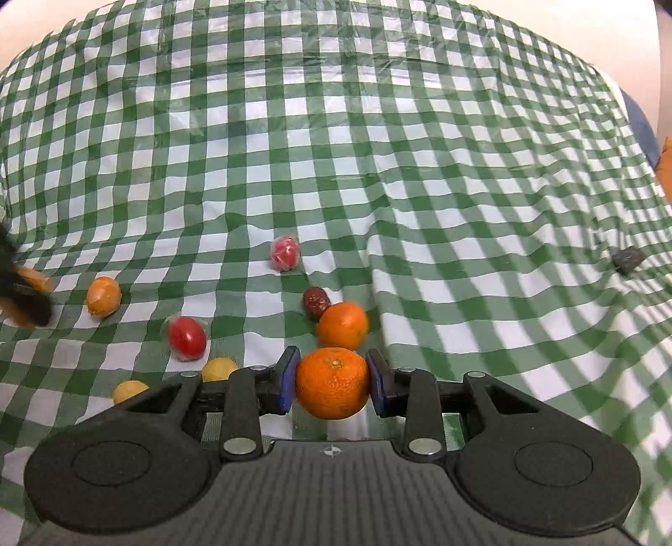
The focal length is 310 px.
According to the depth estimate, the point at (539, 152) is 16.3 inches from the camera.
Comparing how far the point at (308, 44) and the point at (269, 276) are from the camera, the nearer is the point at (269, 276).
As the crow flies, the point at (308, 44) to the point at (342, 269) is 15.3 inches.
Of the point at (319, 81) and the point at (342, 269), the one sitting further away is the point at (319, 81).
